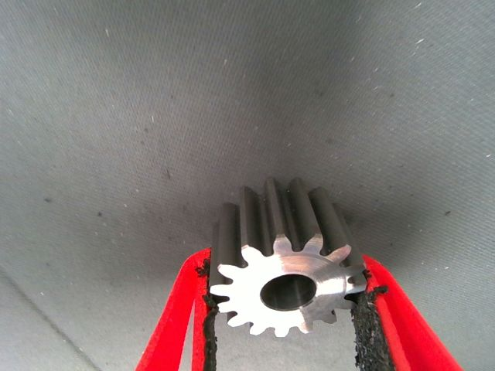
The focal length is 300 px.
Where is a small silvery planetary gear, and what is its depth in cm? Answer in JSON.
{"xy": [289, 266], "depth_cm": 7.4}
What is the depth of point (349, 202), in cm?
9.5
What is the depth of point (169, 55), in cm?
6.8
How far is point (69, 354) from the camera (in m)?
0.131
